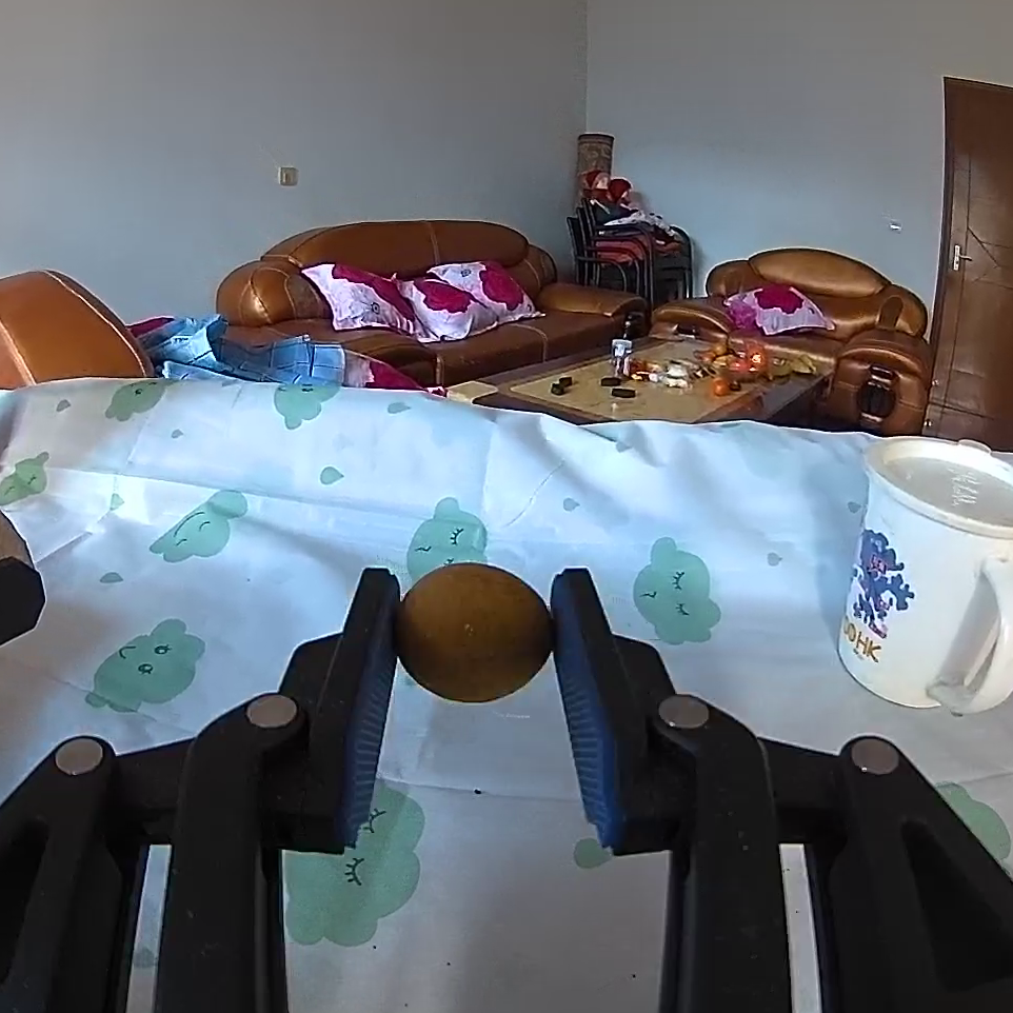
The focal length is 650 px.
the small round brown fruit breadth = 2.7 cm
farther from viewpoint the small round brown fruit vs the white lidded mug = The white lidded mug
